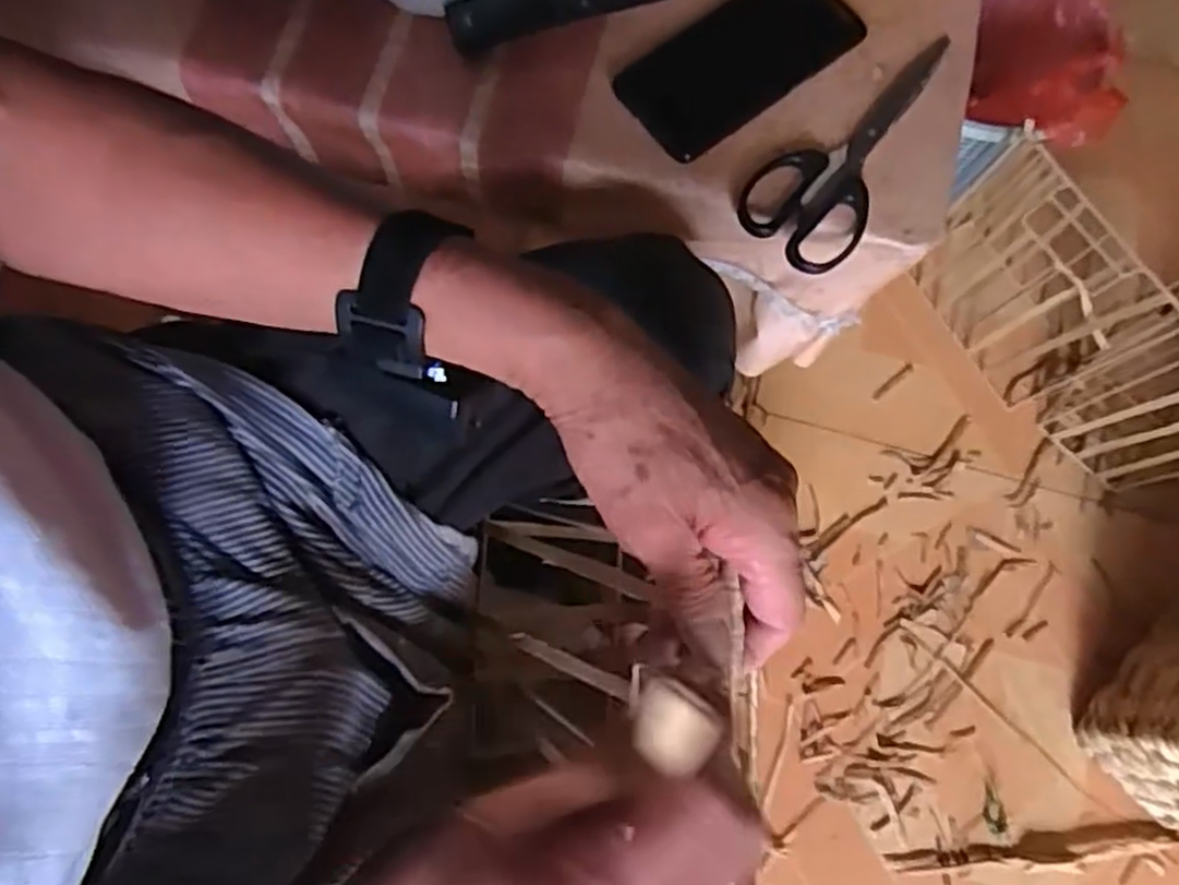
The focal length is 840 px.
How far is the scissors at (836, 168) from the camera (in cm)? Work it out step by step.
Edge pixels: (736, 199), (949, 46)
Real span across the view ≈ 16.6 cm
Span in the image = √((949 − 736)² + (199 − 46)²) = 262 px
Distance from the camera = focal length × real span / span in the image = 840 × 16.6 / 262 = 53.2 cm
